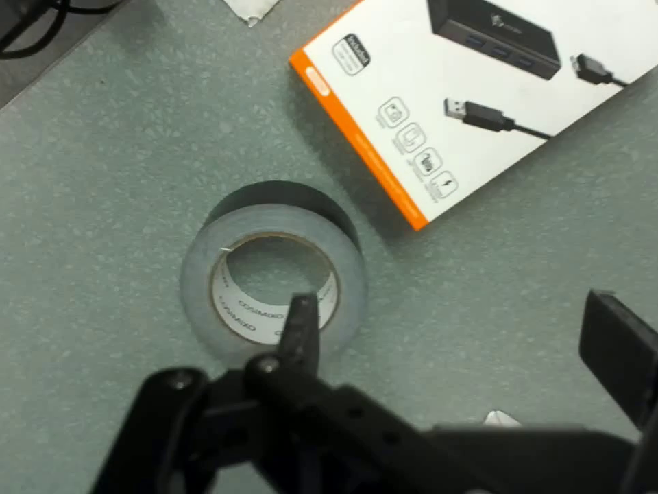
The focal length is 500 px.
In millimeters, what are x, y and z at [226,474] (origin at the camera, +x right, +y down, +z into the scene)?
(-88, 196, 438)

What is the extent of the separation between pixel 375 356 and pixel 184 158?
0.672 ft

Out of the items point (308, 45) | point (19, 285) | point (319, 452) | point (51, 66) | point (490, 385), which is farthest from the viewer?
point (490, 385)

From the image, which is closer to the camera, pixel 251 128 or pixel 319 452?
pixel 319 452

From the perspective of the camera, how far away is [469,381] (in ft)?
1.333

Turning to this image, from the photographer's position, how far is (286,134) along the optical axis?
1.079 ft

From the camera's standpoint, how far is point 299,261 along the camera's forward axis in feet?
1.192

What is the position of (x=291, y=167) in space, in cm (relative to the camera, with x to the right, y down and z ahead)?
(-2.5, -5.3, 33.7)

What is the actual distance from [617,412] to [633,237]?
164mm

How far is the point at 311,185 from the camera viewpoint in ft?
1.123

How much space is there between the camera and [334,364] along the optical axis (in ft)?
1.305

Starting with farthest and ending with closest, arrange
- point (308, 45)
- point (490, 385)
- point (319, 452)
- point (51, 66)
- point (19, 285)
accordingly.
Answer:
point (490, 385), point (19, 285), point (51, 66), point (308, 45), point (319, 452)

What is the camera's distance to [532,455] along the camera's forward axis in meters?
0.088

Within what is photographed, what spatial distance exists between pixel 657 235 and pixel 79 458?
48.9 centimetres

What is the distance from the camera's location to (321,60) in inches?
10.70

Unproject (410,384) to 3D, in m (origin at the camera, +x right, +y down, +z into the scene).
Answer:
(0.066, 0.112, 0.406)

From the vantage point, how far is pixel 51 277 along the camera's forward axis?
36.4cm

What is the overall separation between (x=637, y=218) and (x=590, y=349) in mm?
254

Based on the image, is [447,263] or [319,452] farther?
[447,263]

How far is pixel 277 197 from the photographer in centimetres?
30.8

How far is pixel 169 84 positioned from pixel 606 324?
27.7cm

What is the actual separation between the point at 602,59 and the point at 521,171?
3.45 inches

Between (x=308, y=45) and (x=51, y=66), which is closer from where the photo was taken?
(x=308, y=45)
